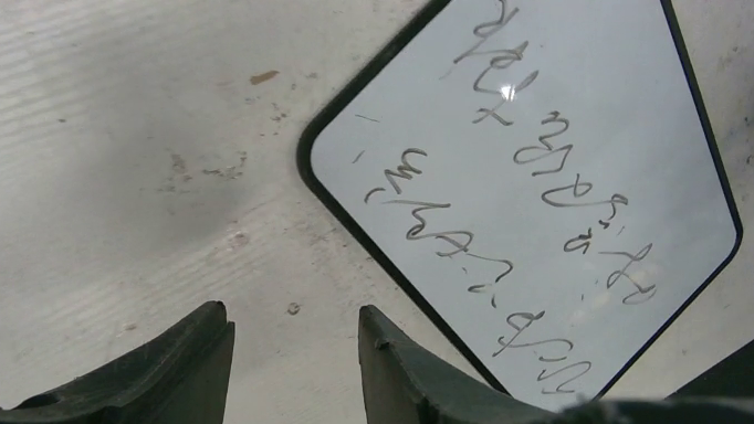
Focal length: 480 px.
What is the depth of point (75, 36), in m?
0.174
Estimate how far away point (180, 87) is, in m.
0.191
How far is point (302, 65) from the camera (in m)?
0.205
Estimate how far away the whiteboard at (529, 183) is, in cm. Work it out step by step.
Real size ≈ 21.5 cm
Endpoints: (414, 299), (679, 36)
Apparent size = sqrt((679 - 414)^2 + (299 - 36)^2) = 373 px
Depth = focal length * real size / apparent size = 480 * 21.5 / 373 = 27.7 cm
